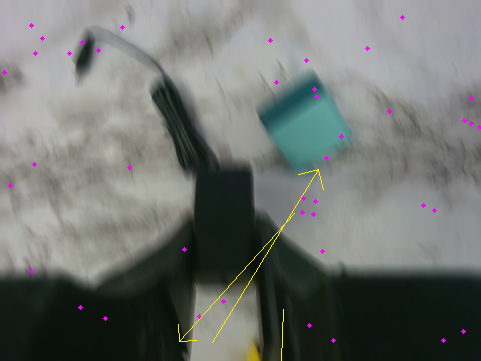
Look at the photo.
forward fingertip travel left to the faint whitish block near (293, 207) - 0.03 m.
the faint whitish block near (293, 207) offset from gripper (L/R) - Right 0.04 m.
